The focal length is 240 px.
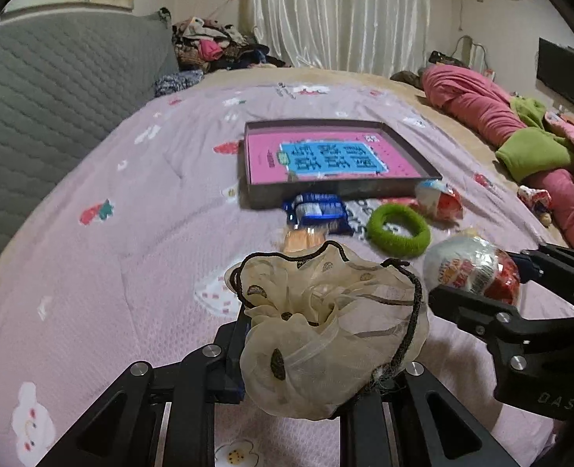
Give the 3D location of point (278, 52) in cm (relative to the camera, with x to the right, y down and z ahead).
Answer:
(-6.8, -180.8, 191.3)

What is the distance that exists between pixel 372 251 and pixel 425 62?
341.6 centimetres

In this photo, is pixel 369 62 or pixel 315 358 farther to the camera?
pixel 369 62

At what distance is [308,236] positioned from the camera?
22.7cm

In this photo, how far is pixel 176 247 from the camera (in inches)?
9.33

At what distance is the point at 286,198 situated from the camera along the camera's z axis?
302mm

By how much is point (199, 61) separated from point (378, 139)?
149.0 cm

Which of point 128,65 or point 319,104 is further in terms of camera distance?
point 128,65

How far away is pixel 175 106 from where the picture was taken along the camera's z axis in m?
0.628

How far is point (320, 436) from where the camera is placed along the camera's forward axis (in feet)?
0.389

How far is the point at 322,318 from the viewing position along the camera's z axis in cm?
8.0

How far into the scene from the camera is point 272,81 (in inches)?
36.19

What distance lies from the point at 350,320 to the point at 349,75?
1525 millimetres

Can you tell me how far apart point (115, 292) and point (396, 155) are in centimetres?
48.6

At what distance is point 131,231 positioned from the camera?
0.249m

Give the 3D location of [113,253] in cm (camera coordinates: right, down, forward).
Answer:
(-19.8, 2.1, 22.4)

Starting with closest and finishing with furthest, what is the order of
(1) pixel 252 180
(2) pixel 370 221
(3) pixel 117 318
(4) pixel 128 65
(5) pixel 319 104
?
(3) pixel 117 318
(2) pixel 370 221
(1) pixel 252 180
(5) pixel 319 104
(4) pixel 128 65

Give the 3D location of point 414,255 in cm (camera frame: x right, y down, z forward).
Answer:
(13.6, 2.2, 23.1)

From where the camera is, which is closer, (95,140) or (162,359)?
(162,359)

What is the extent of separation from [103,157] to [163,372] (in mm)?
536

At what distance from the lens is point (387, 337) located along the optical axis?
6.4 centimetres

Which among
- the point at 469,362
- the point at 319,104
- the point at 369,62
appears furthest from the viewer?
the point at 369,62

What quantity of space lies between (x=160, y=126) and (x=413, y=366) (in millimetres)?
651
